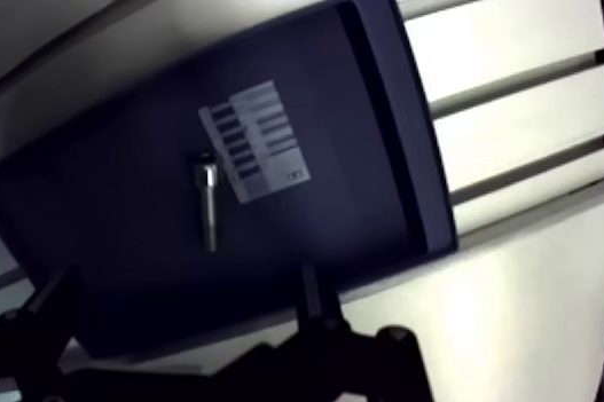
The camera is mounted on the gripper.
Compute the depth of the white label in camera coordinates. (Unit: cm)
19.1 cm
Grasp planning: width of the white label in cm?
3.5 cm
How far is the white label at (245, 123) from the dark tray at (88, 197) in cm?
8.9 cm
